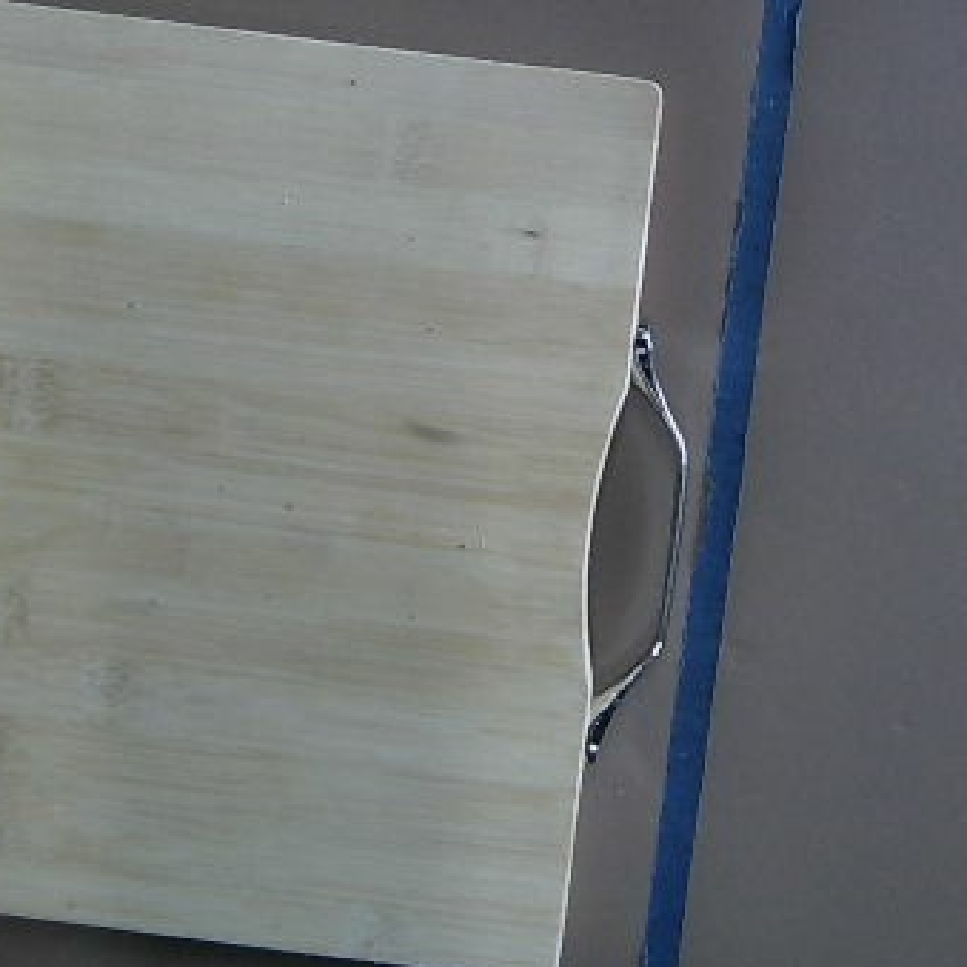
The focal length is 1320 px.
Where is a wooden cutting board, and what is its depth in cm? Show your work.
Position in the image: (161, 375)
Edges: (71, 921), (177, 26)
Size in pixels = √((177 - 71)² + (921 - 26)²) = 901 px
Actual size ≈ 24.4 cm
Distance from the camera = focal length × actual size / size in pixels = 1320 × 24.4 / 901 = 35.7 cm
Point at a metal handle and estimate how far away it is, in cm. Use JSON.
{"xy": [648, 389], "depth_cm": 35.8}
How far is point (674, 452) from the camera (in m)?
0.362
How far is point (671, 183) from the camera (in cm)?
36.1
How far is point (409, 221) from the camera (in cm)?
35.1
